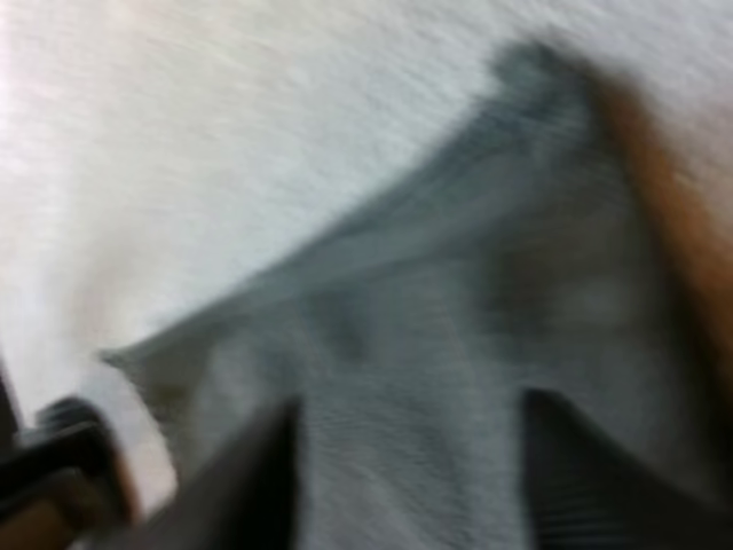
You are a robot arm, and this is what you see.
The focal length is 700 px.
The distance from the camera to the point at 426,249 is 0.191 meters.
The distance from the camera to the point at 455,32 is 0.166 meters.
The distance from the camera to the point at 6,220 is 0.533 meters.
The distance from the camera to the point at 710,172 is 0.131 meters.
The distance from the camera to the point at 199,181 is 0.283 meters.
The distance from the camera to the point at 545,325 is 0.166 meters.
